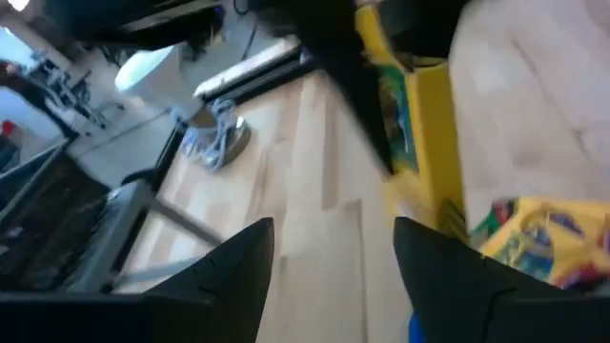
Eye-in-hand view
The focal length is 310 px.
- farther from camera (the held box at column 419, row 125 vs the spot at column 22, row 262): The spot at column 22, row 262.
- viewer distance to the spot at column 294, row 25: 91 mm.
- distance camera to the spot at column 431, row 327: 82 mm.
